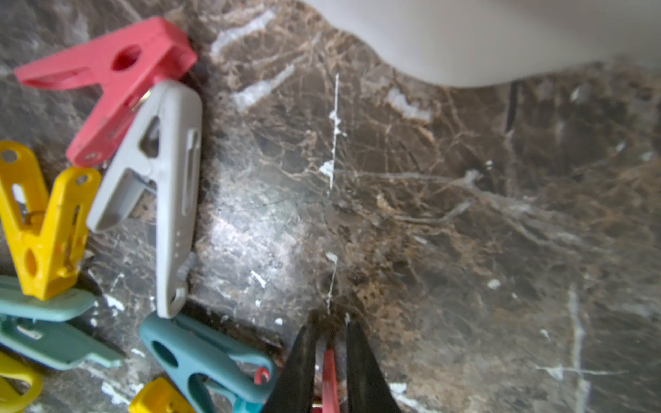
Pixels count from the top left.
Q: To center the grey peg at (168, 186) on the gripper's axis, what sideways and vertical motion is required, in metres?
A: left 0.052 metres; up 0.060 metres
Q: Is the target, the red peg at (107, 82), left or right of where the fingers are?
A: left
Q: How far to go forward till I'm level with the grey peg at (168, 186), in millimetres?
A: ~6 millimetres
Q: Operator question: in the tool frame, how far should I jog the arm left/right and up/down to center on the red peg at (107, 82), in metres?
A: left 0.068 metres; up 0.088 metres
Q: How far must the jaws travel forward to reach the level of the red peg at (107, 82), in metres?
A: ~0.015 metres
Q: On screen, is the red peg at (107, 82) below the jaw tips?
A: no
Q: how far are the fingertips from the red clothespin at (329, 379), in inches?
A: ~0.6 inches
